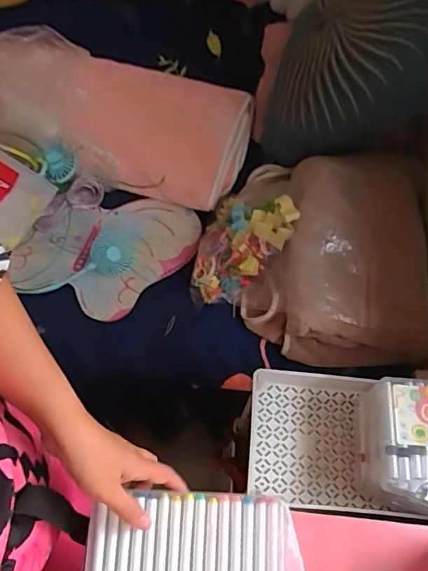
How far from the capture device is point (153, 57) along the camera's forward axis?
1.27 m

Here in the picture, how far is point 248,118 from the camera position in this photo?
42.17 inches

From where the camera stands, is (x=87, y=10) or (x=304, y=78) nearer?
(x=304, y=78)

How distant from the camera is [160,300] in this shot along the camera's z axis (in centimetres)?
89.6

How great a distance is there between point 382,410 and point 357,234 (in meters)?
0.33

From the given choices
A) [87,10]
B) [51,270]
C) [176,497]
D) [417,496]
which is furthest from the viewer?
[87,10]

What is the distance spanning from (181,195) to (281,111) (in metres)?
0.26

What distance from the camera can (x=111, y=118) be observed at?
986 millimetres

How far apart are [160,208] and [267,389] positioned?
16.99 inches

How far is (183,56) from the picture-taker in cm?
122.9

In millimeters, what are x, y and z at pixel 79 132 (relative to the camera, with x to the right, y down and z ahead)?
(-240, -264, 945)

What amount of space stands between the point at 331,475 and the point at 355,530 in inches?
8.04

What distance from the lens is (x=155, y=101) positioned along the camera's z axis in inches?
41.41

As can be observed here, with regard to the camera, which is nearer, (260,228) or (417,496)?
(417,496)

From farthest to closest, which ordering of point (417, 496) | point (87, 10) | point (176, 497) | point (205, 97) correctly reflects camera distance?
point (87, 10) > point (205, 97) > point (417, 496) > point (176, 497)

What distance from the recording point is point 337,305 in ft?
2.67

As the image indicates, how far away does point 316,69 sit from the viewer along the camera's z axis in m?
0.93

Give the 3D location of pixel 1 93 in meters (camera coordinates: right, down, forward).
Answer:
(-0.378, -0.333, 0.952)

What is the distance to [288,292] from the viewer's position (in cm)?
81.9

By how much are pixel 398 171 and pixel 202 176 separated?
0.35m

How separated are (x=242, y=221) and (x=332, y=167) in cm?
18.1

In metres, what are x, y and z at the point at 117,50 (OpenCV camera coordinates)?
(-0.226, -0.538, 1.269)

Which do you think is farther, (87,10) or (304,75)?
(87,10)
